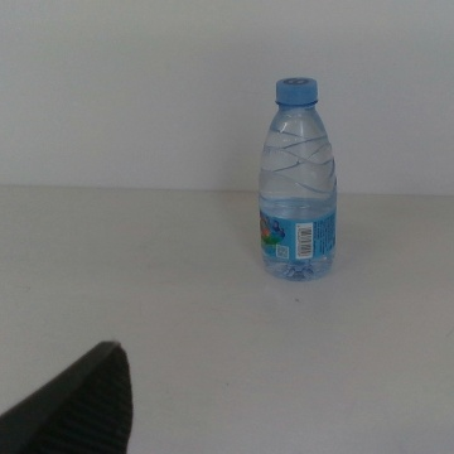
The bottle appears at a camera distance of 45.2 centimeters.
